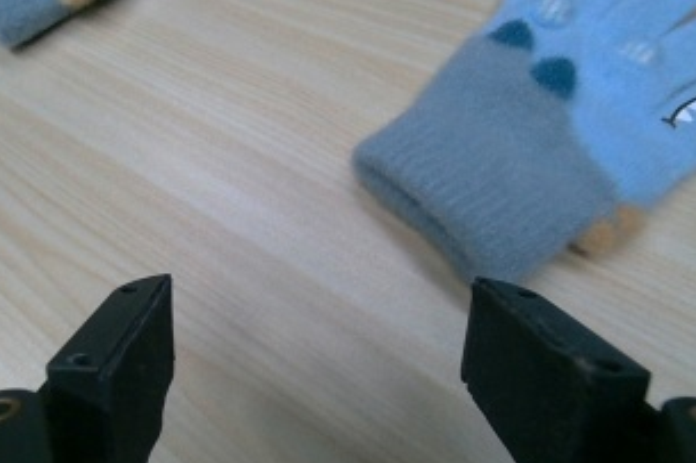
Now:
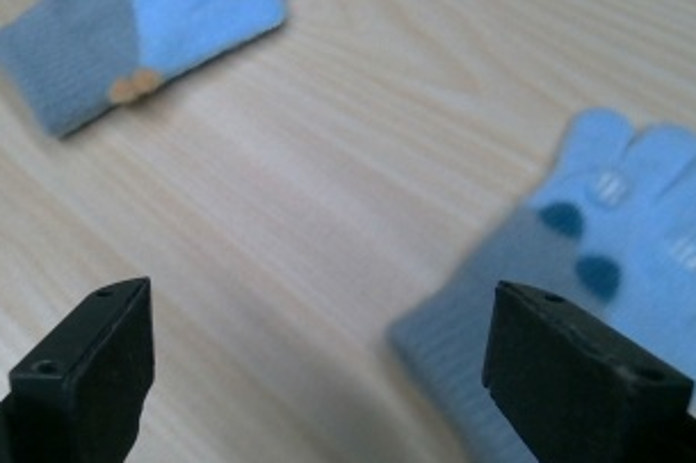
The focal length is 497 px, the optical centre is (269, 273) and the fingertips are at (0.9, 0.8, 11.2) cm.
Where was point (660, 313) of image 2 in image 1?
[621, 104]
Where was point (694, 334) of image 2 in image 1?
[657, 119]
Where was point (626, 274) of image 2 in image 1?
[582, 77]
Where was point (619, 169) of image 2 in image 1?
out of view
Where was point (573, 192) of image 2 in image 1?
[519, 16]
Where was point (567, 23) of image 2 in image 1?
out of view
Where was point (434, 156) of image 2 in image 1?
[383, 19]
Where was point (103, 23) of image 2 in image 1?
out of view
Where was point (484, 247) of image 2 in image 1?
[444, 72]
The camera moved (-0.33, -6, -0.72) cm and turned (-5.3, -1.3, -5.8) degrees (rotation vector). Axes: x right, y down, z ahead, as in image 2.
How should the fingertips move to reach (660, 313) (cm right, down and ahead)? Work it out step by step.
Same point in image 1: (621, 104)
Lens distortion: small
Corrected for the turn = (621, 104) rotated by (5.3, 1.3, 5.8) degrees = (669, 87)
Parallax in y = 87 − 313 = -226 px
Pixels from centre = 87 − 273 = -186 px
Depth = (focal length × move down − pixels from centre × move ahead) / parallax = (497 × (-6) − (-186) × (-0.72)) / (-226) = (-2982 − 133.92) / (-226) = -3115.92 / (-226) = 13.8 cm
Right of the camera = (x − centre x) × depth / focal length = (660 − 269) × 13.8 / 497 = 10.9 cm
Down from the camera = (y − centre y) × depth / focal length = (313 − 273) × 13.8 / 497 = 1.1 cm
From the fingertips = (right, down, depth) − fingertips = (10.9, 1.1, 13.8) − (0.9, 0.8, 11.2) = (10.0, 0.3, 2.6) cm
Would the fingertips close on that exact spot? no
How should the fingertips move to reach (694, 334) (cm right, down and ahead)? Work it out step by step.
Same point in image 1: (657, 119)
Lens distortion: small
Corrected for the turn = (657, 119) rotated by (5.3, 1.3, 5.8) degrees = (705, 107)
Parallax in y = 107 − 334 = -227 px
Pixels from centre = 107 − 273 = -166 px
Depth = (focal length × move down − pixels from centre × move ahead) / parallax = (497 × (-6) − (-166) × (-0.72)) / (-227) = (-2982 − 119.52) / (-227) = -3101.52 / (-227) = 13.7 cm
Right of the camera ≈ 11.9 cm
Down from the camera ≈ 1.7 cm
From the fingertips = (right, down, depth) − fingertips = (11.9, 1.7, 13.7) − (0.9, 0.8, 11.2) = (11.0, 0.9, 2.5) cm
Would the fingertips close on that exact spot? no
